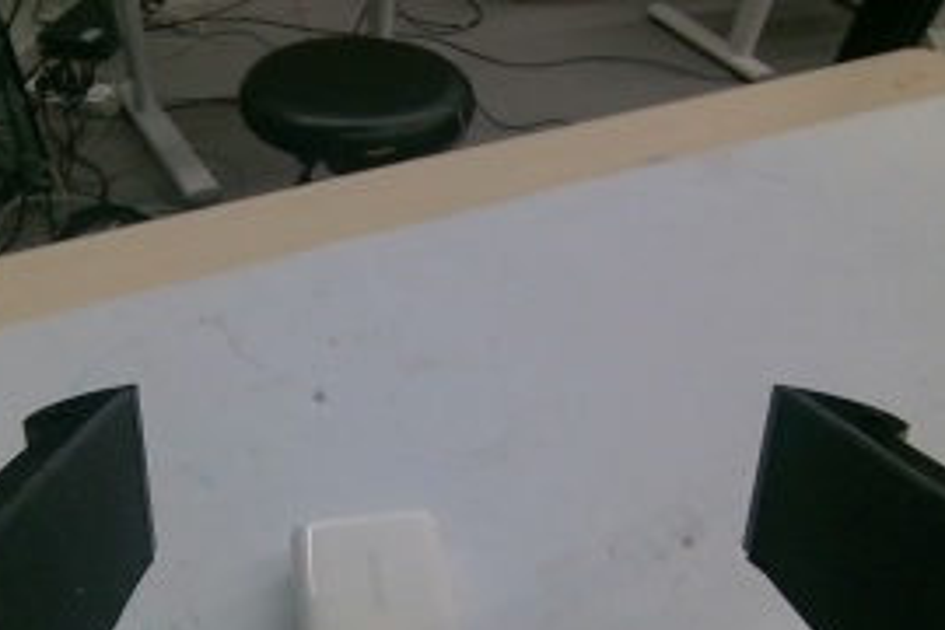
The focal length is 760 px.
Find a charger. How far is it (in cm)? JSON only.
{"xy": [379, 614], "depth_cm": 21.6}
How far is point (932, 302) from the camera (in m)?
0.371
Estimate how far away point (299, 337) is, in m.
0.331
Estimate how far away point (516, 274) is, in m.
0.368
